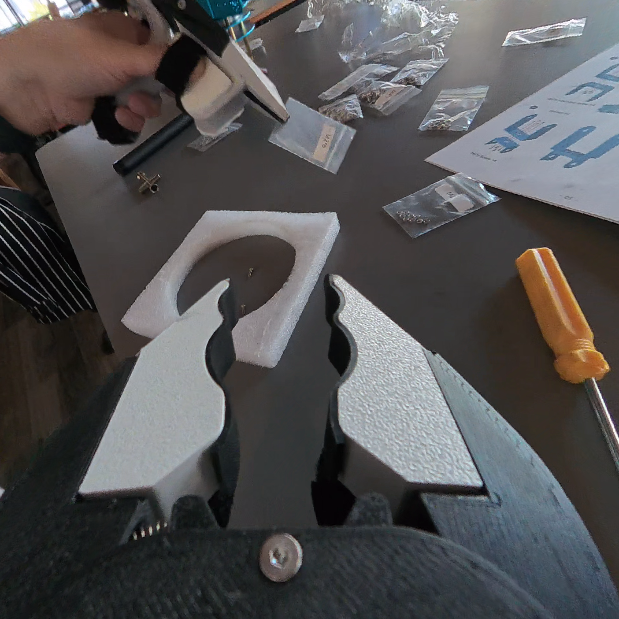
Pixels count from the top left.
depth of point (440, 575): 0.049 m.
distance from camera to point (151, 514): 0.061 m.
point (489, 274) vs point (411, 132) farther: Point (411, 132).
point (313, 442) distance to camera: 0.164 m.
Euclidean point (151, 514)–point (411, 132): 0.334 m.
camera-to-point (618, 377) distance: 0.154 m.
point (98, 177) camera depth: 0.427 m.
